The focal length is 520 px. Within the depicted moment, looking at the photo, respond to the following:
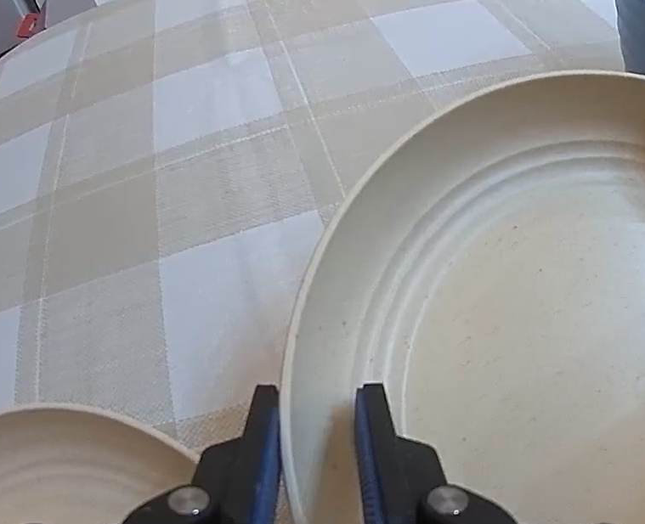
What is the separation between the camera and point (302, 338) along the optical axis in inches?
4.92

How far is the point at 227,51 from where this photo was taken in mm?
316

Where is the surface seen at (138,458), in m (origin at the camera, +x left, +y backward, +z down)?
(0.059, -0.153, 0.063)

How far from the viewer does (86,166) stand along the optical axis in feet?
0.89

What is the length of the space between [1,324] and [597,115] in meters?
0.28

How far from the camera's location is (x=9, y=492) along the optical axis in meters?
0.16

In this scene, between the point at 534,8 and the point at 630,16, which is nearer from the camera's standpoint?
the point at 630,16

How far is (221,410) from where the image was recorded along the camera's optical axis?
0.18 meters

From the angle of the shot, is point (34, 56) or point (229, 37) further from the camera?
point (34, 56)

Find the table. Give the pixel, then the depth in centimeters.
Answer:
(193,143), 26.4 centimeters

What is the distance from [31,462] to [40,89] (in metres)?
0.29

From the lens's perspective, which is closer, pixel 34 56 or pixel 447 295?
pixel 447 295

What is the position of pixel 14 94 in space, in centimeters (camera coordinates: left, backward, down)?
(24.4, -34.7, -13.3)

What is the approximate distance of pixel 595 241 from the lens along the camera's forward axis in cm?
16.0

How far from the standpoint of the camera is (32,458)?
0.16m

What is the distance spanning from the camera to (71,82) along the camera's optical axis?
33.6 cm

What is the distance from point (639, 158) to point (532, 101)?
0.159 feet

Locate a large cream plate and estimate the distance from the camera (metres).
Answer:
[601,347], 0.141 metres

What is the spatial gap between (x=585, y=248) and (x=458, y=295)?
4.8 cm
